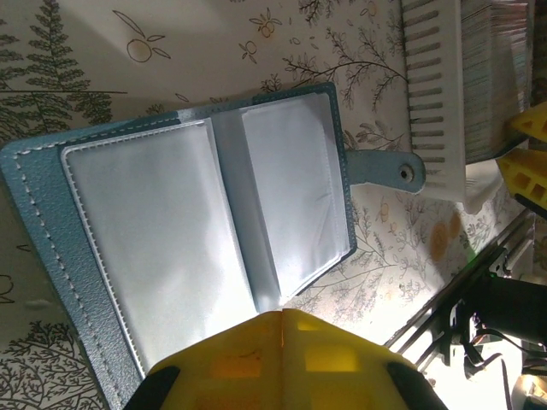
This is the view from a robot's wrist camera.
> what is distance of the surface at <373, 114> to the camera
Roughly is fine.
9 in
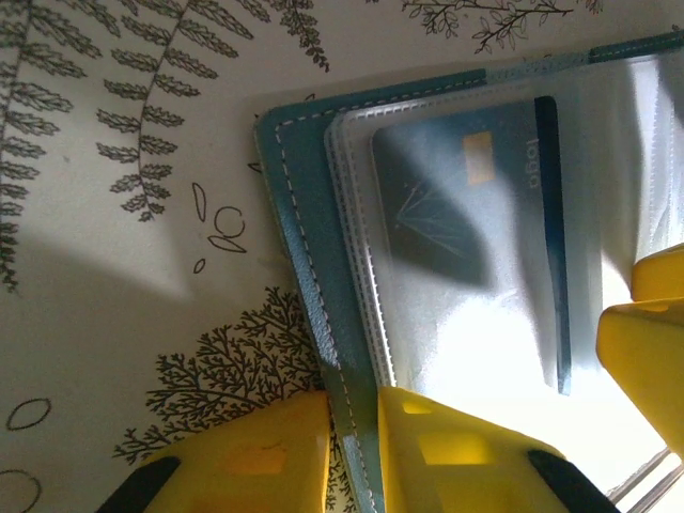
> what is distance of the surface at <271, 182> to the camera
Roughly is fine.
3 in
